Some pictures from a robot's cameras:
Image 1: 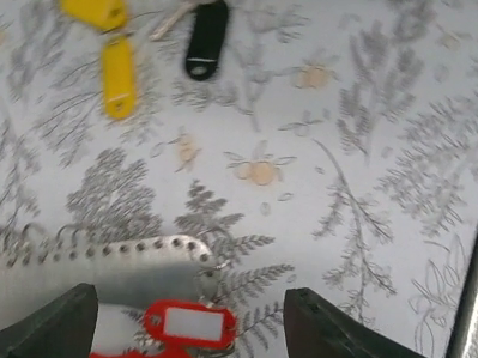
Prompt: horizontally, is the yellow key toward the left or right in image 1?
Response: left

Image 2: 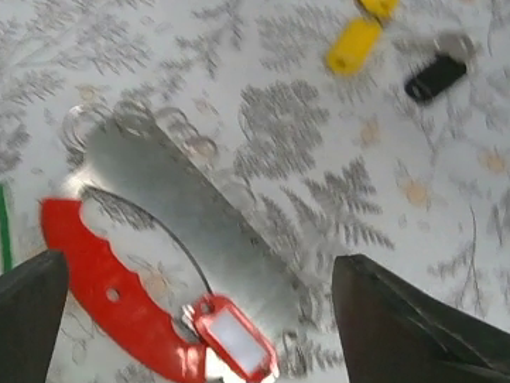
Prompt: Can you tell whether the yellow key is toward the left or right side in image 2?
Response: right

